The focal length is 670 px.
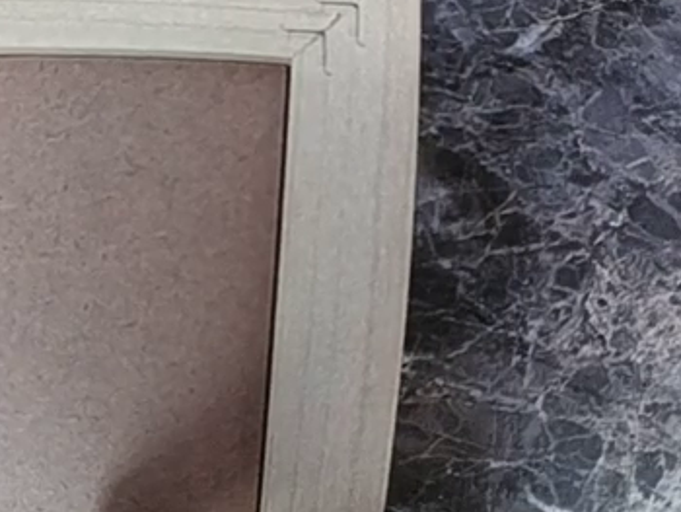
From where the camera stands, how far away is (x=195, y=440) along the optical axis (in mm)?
102

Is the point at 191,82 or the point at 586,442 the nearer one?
the point at 191,82

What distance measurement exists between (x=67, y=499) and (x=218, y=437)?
29 mm

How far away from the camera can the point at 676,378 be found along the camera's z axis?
4.88 inches

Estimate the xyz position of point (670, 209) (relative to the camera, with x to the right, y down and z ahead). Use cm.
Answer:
(6.6, -0.8, 12.2)

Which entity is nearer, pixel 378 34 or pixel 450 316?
pixel 378 34

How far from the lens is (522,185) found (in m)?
0.119

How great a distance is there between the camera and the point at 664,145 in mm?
121

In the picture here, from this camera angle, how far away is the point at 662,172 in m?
0.122

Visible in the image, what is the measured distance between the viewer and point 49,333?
9.9cm

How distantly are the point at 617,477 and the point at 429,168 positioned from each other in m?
0.074

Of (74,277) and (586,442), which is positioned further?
(586,442)

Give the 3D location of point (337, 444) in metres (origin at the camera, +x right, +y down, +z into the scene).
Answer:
(0.000, 0.029, 0.099)

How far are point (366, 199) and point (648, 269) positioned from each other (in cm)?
6.2

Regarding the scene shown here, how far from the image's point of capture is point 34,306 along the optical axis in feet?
0.323

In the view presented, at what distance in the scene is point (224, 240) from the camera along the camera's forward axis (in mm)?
101

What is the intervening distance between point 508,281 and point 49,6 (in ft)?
0.301

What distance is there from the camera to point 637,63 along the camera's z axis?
0.394 feet

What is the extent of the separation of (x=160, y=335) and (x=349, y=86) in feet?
0.158

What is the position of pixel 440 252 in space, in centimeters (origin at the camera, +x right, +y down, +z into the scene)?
(1.8, -0.1, 11.8)

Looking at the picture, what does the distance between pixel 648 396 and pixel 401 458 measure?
5.2 centimetres
